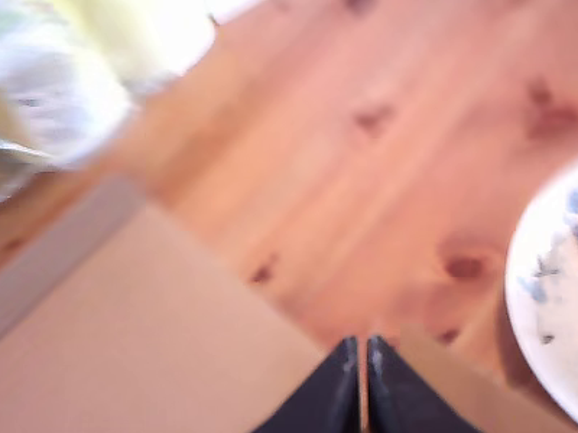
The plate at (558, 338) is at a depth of 368 mm.
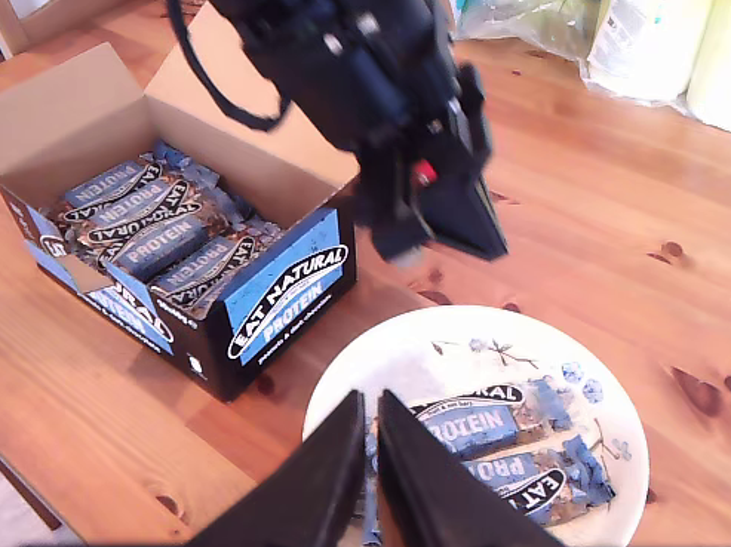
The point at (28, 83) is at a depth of 521 mm.
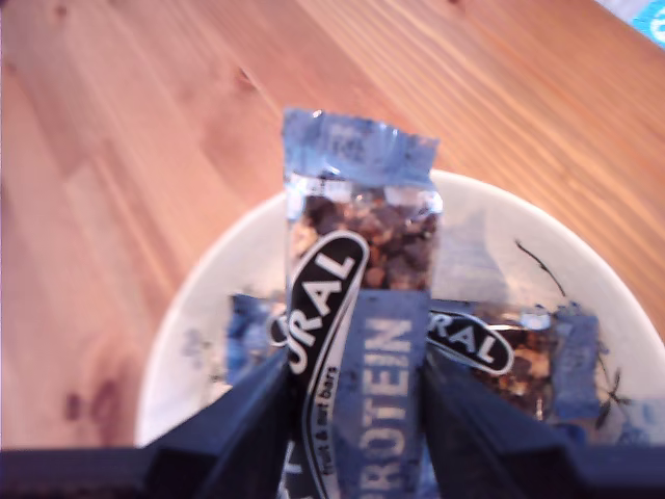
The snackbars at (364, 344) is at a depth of 109 mm.
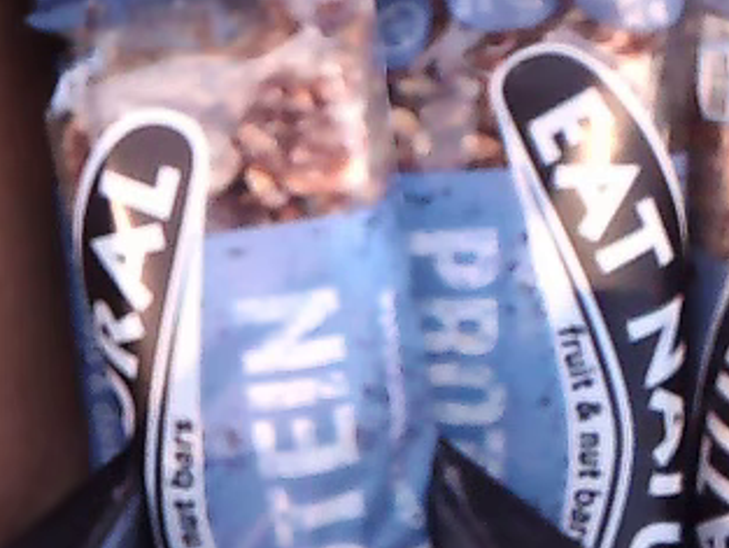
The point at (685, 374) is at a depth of 130 mm.
